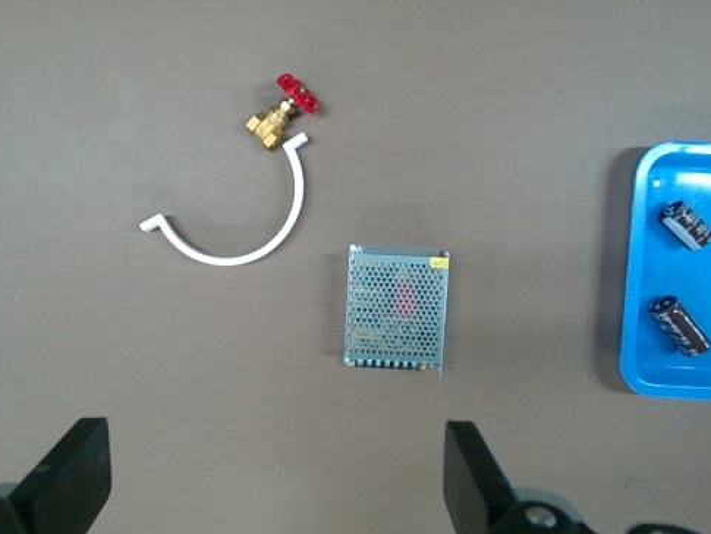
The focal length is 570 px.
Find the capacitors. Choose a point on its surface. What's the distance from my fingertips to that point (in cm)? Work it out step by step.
Where the fingertips would meet: pixel (276, 451), depth ≈ 16.4 cm
Capacitors: pixel (686, 222), depth ≈ 57.0 cm
Forward = object depth − fingertip depth = 57.0 − 16.4 = 40.6 cm
Right of the fingertips ≈ 38.9 cm
Down from the fingertips ≈ -7.7 cm
Total distance = √(forward² + right² + down²) = √(40.6² + 38.9² + (-7.7)²) = 56.8 cm
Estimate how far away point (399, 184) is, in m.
0.609
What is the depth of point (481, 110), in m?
0.602
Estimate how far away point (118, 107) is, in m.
0.611
